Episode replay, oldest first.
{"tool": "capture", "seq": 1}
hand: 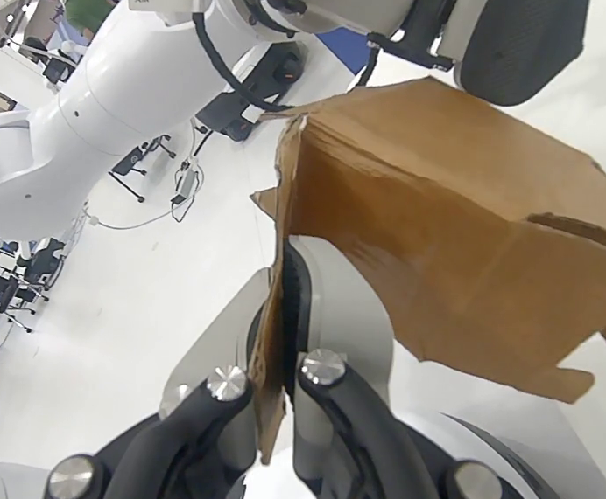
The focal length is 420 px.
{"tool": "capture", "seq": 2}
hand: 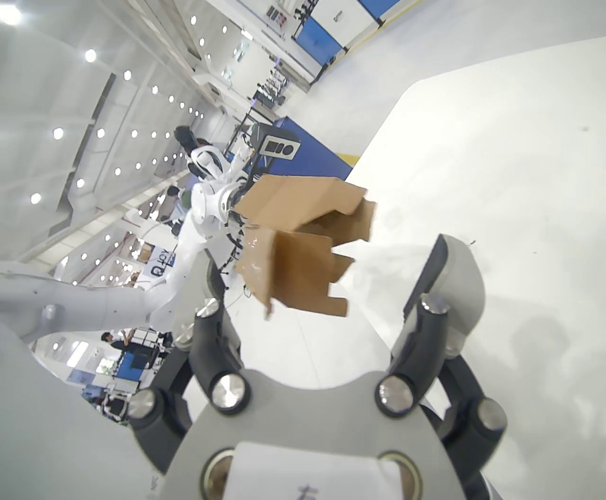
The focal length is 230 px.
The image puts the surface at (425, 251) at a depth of three hundred ninety-four millimetres.
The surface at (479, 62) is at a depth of one thousand four hundred eighty-six millimetres.
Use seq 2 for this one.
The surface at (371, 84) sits two thousand eight hundred sixty-four millimetres from the camera.
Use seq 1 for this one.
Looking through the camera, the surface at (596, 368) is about two hundred sixty millimetres away.
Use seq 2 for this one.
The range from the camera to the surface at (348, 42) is four thousand four hundred seventeen millimetres.
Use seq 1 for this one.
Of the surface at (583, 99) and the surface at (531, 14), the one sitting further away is the surface at (583, 99).
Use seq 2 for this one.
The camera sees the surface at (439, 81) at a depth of five hundred ninety-one millimetres.
